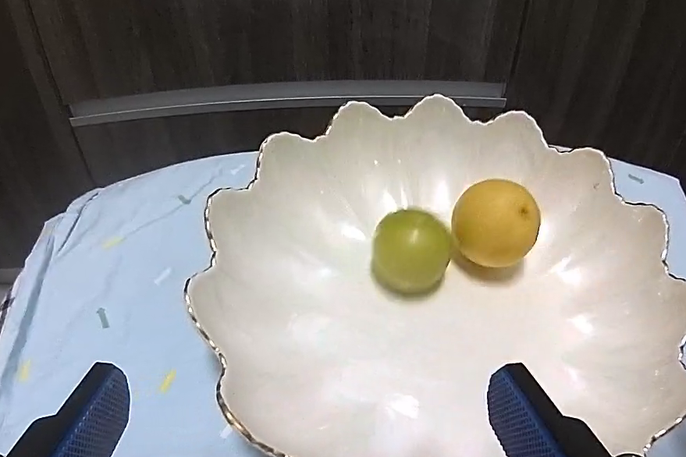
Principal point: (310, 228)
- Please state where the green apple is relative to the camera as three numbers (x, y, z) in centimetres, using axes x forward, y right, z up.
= (27.1, 5.9, -0.8)
